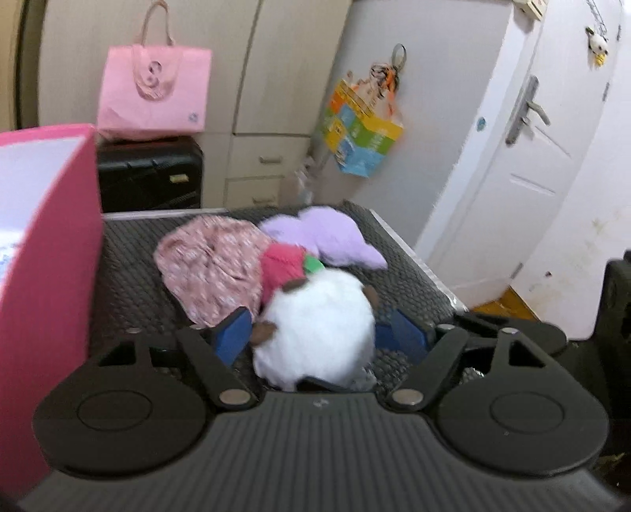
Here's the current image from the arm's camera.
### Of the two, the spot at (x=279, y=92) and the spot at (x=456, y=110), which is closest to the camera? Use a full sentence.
In the depth comparison of the spot at (x=279, y=92) and the spot at (x=456, y=110), the closer one is the spot at (x=456, y=110).

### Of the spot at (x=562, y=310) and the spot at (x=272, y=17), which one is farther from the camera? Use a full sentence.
Of the spot at (x=272, y=17) and the spot at (x=562, y=310), the one farther from the camera is the spot at (x=562, y=310).

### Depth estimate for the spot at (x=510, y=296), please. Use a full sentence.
The z-distance from the camera to the spot at (x=510, y=296) is 1413 millimeters.

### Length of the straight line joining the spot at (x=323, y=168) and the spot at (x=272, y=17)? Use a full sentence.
Between the spot at (x=323, y=168) and the spot at (x=272, y=17), the distance is 628 millimeters.

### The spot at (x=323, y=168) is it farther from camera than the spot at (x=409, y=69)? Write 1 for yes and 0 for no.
1

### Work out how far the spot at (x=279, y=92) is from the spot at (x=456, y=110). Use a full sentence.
The estimated distance from the spot at (x=456, y=110) to the spot at (x=279, y=92) is 642 millimeters.

